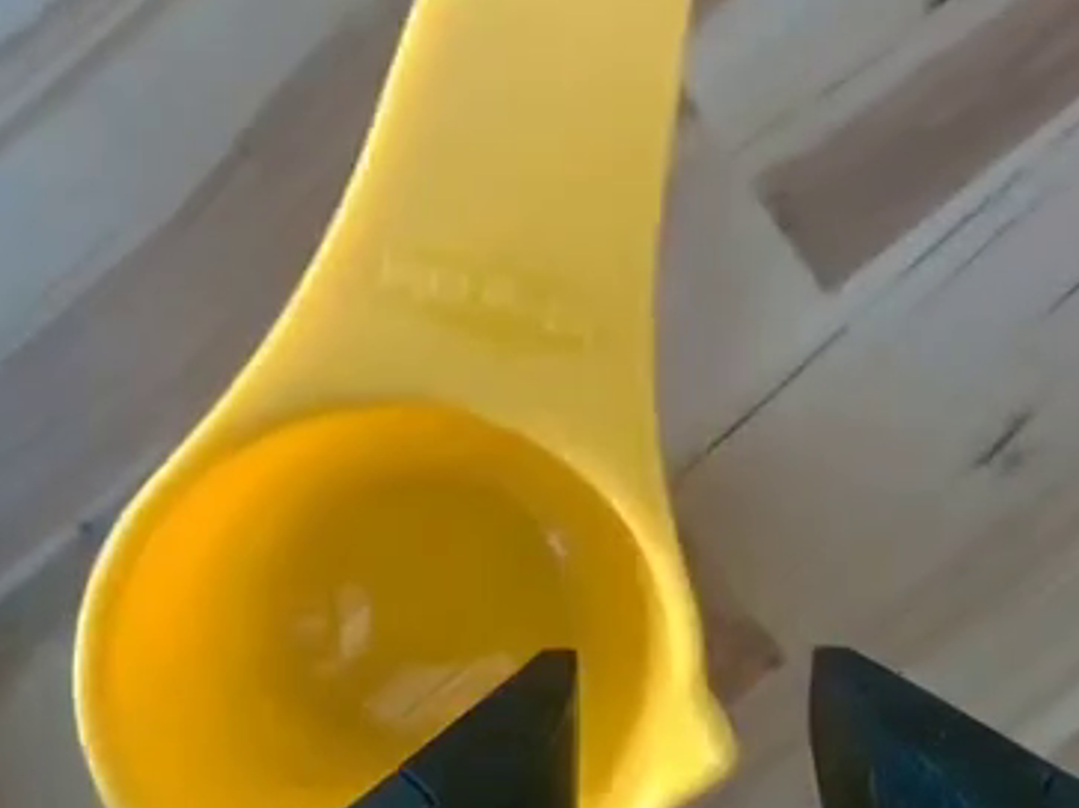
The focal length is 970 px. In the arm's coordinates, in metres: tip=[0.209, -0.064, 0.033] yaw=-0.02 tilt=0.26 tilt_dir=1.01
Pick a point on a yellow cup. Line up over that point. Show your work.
Yellow cup: at (396, 530)
Going straight down, the gripper lands at: (689, 671)
Gap right in the image ≈ -0.038 m
Gap up in the image ≈ 0.014 m
Image right, in the arm's axes = (cos(yaw), sin(yaw)) = (cos(-0.02), sin(-0.02)) = (1.000, -0.020)
Image up, in the arm's axes = (-sin(yaw), cos(yaw)) = (0.020, 1.000)
Move = gap right · image right + gap up · image up = -0.038 · (1.000, -0.020) + 0.014 · (0.020, 1.000) = (-0.038, 0.015) m
Target = tip + move = (0.209, -0.064) + (-0.038, 0.015) = (0.171, -0.049) m
Distance to move = √((-0.038)² + 0.015²) = 0.041 m
Already lined up (within 0.02 m)? 0.041 ≥ 0.02, so no
